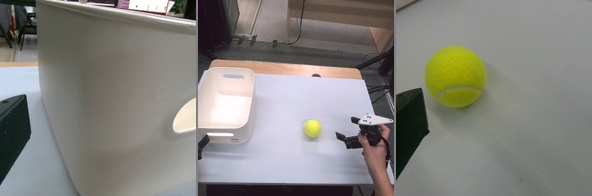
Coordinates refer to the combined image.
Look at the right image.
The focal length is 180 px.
Q1. Jaw opening for the ball at column 456, row 75? Reply in plain English.
A1. Looks like 6.3 cm.

